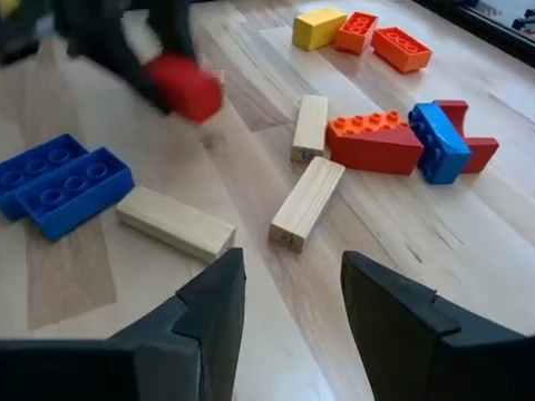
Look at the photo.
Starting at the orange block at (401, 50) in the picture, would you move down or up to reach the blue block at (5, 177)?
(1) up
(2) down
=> (2)
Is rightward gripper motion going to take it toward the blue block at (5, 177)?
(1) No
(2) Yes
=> (1)
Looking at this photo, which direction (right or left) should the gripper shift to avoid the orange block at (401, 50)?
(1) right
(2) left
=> (2)
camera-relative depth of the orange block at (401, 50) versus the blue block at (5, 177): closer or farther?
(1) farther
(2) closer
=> (1)
